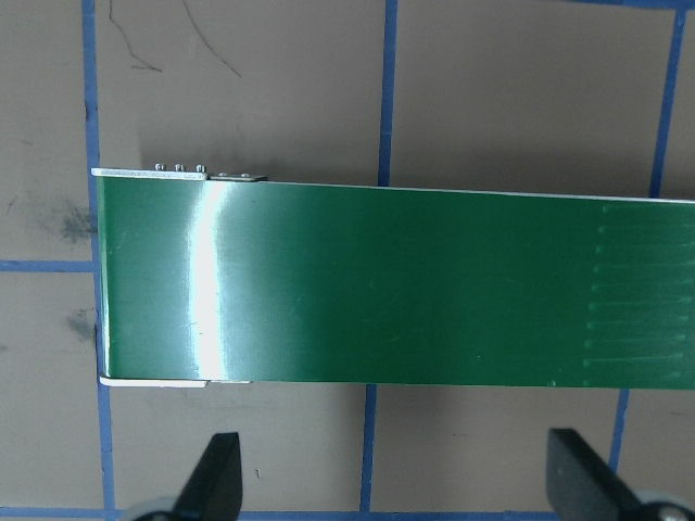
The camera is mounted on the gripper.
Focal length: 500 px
Input: Any idea how far the surface at (675, 430) is from the surface at (237, 147)? In inches, please. Round it. Answer in JSON.
Output: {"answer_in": 19}
Input: Tell me the distance from the viewpoint to the surface at (11, 386). In inches, please. Round it. Answer in JSON.
Output: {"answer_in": 18}
Input: What is the direct line distance between the surface at (438, 200) and the surface at (289, 446)? In inches, please. Round it. Answer in JSON.
Output: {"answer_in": 11}
Input: How far away from the viewer does the surface at (631, 64) sit? In inches, please. Round it. Answer in JSON.
Output: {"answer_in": 17}
